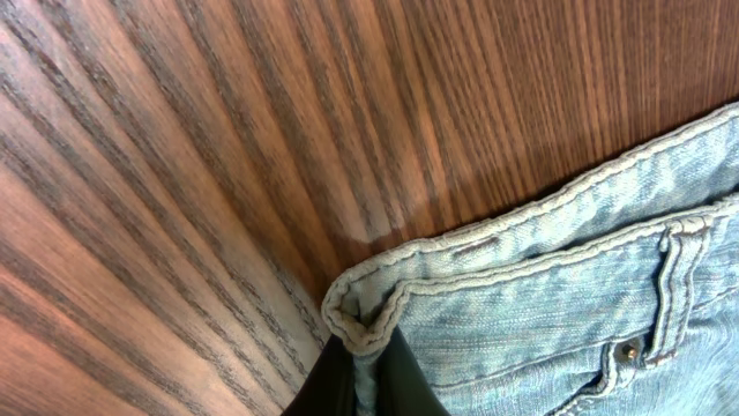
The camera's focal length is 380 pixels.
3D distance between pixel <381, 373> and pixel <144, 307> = 54 millimeters
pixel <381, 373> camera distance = 70 millimeters
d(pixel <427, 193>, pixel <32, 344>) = 91 millimeters
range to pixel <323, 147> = 77 millimeters
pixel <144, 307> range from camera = 82 millimeters
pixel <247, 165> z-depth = 74 millimeters
